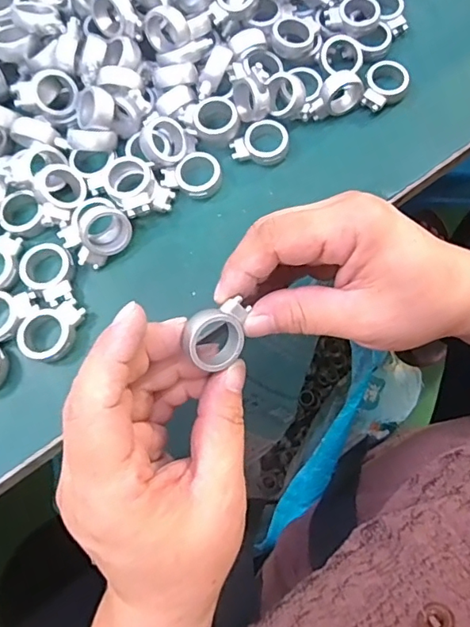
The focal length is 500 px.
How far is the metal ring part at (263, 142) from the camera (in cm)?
29.0
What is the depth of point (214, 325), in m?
0.209
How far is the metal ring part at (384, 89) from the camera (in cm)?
30.4
